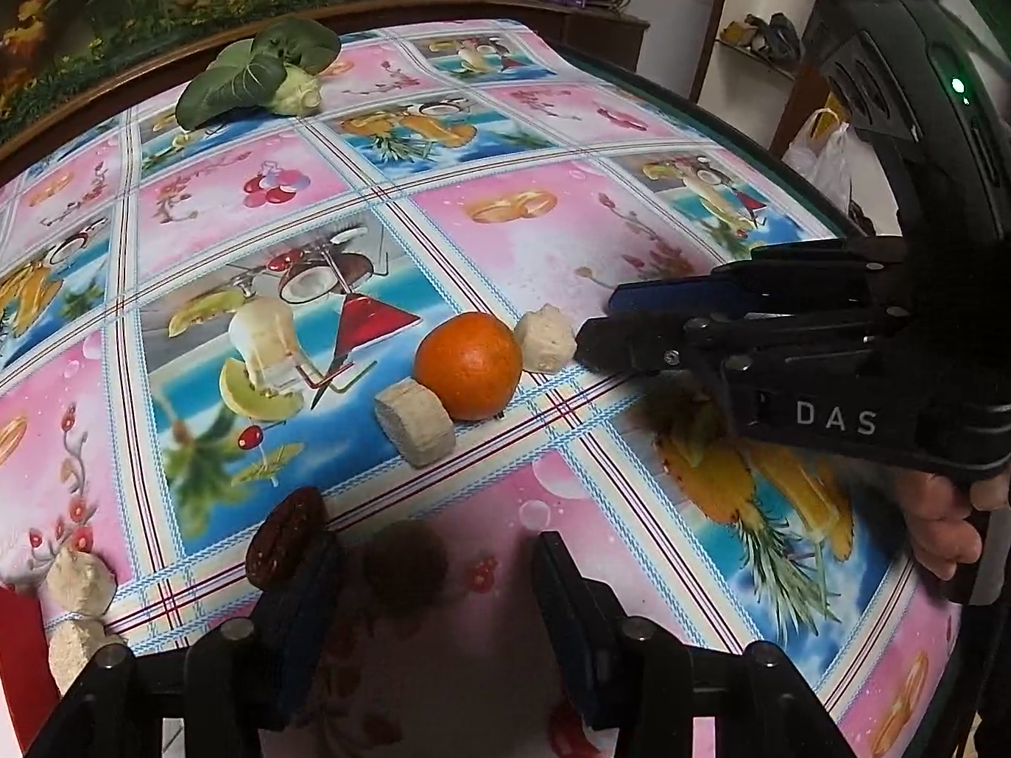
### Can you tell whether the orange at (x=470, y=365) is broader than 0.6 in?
Yes.

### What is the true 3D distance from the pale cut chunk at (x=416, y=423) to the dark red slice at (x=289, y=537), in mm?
Looks like 46 mm.

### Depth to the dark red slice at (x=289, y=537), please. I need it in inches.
4.5 in.

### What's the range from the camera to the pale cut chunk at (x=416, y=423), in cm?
Depth: 12.4 cm.

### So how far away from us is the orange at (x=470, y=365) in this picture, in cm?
The orange at (x=470, y=365) sits about 12.4 cm away.

